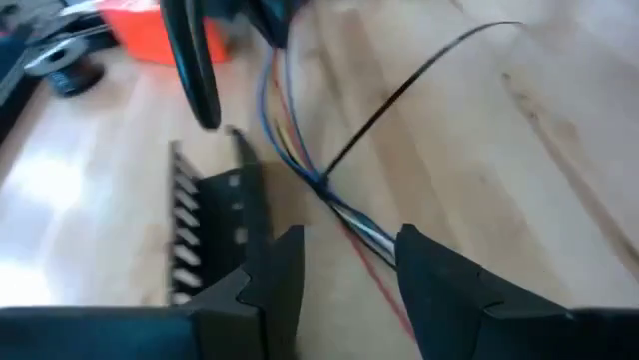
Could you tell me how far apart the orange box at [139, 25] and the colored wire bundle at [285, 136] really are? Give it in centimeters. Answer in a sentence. That's roughly 21.7 cm.
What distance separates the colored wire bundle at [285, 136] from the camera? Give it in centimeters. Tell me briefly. About 27.2 cm.
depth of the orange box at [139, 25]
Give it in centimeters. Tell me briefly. 33.9 cm from the camera.
